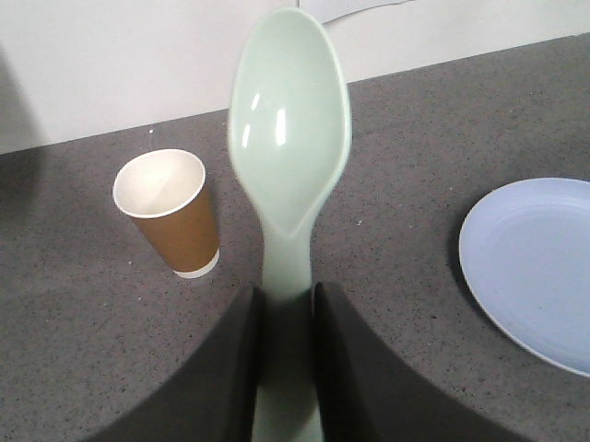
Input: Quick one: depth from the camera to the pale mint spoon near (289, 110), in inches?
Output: Close to 6.2 inches.
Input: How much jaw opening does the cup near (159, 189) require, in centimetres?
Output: The cup near (159, 189): about 7.5 centimetres.
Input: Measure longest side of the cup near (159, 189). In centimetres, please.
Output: I'd guess 13.5 centimetres.
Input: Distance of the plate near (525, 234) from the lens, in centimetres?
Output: It's roughly 48.3 centimetres from the lens.
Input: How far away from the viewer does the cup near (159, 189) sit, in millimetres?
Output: Roughly 470 millimetres from the viewpoint.
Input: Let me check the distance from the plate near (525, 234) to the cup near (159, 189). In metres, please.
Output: I get 0.388 metres.
